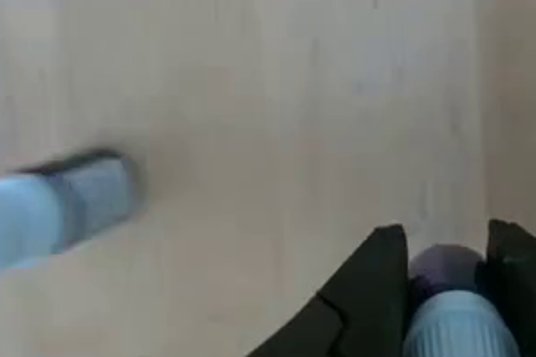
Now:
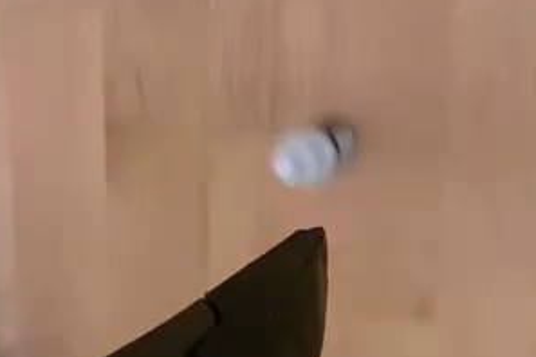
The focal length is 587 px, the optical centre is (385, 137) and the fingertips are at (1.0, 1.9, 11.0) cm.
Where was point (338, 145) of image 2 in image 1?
[77, 196]
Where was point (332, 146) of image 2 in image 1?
[62, 201]
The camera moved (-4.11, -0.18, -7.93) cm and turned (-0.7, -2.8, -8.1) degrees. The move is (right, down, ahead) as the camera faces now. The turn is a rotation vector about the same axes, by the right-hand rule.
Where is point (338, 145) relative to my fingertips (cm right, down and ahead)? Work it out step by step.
Match in image 1: (77, 196)
Lens distortion: small
Corrected for the turn = (77, 196) rotated by (0.7, 2.8, 8.1) degrees = (108, 147)
Shift in x = 108 − 338 = -230 px
Pixels from centre = 108 − 385 = -277 px
Depth = (focal length × move right − pixels from centre × move ahead) / shift = (587 × (-4.11) − (-277) × (-7.93)) / (-230) = (-2412.57 − 2196.61) / (-230) = -4609.18 / (-230) = 20.0 cm
Right of the camera = (x − centre x) × depth / focal length = (338 − 385) × 20.0 / 587 = -1.6 cm
Down from the camera = (y − centre y) × depth / focal length = (145 − 137) × 20.0 / 587 = 0.3 cm
From the fingertips = (right, down, depth) − fingertips = (-1.6, 0.3, 20.0) − (1.0, 1.9, 11.0) = (-2.6, -1.6, 9.0) cm
Between the fingers? no
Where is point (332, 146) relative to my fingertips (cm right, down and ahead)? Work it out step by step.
Match in image 1: (62, 201)
Lens distortion: small
Corrected for the turn = (62, 201) rotated by (0.7, 2.8, 8.1) degrees = (93, 149)
Shift in x = 93 − 332 = -239 px
Pixels from centre = 93 − 385 = -292 px
Depth = (focal length × move right − pixels from centre × move ahead) / shift = (587 × (-4.11) − (-292) × (-7.93)) / (-239) = (-2412.57 − 2315.56) / (-239) = -4728.13 / (-239) = 19.8 cm
Right of the camera = (x − centre x) × depth / focal length = (332 − 385) × 19.8 / 587 = -1.8 cm
Down from the camera = (y − centre y) × depth / focal length = (146 − 137) × 19.8 / 587 = 0.3 cm
From the fingertips = (right, down, depth) − fingertips = (-1.8, 0.3, 19.8) − (1.0, 1.9, 11.0) = (-2.8, -1.6, 8.8) cm
Between the fingers? no
